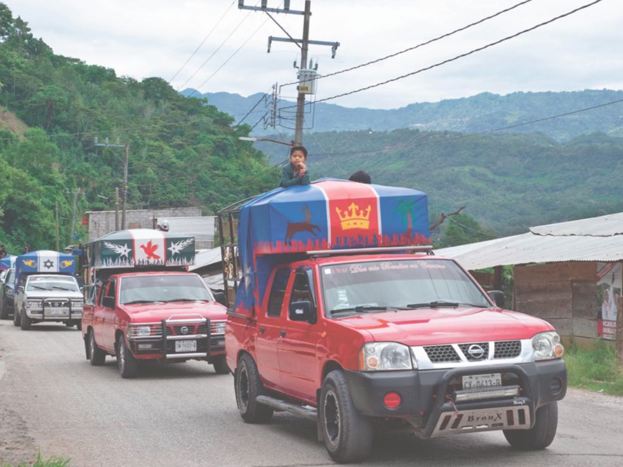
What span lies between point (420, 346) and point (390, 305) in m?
1.17

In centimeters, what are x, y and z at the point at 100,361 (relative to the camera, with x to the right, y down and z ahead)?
(-414, 251, 1819)

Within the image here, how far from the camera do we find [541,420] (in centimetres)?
806

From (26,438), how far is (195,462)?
7.37 ft

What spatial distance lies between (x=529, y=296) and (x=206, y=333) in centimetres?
732

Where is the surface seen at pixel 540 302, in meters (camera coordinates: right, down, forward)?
(4.69, 1.41, 18.92)

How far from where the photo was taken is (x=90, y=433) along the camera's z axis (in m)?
9.80

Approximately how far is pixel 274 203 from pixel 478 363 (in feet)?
10.3

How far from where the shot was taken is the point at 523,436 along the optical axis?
8.24 metres

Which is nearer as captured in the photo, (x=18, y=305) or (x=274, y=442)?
(x=274, y=442)

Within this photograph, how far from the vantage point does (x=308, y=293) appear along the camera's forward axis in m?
8.98

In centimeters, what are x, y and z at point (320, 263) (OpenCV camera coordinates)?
(9, 29, 902)

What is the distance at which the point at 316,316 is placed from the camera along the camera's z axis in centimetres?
857

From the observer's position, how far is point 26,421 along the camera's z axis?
10.7 meters

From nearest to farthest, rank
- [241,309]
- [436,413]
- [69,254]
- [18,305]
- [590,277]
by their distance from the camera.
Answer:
1. [436,413]
2. [241,309]
3. [590,277]
4. [18,305]
5. [69,254]

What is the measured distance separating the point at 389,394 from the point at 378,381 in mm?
136

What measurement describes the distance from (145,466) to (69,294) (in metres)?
23.1

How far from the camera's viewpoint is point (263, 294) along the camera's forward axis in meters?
10.2

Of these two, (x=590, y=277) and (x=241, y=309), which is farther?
(x=590, y=277)

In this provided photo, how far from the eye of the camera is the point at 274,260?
10298 millimetres

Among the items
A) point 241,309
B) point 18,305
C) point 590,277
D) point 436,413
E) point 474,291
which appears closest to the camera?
point 436,413

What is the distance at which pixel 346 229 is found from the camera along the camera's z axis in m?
9.68

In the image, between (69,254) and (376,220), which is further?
(69,254)
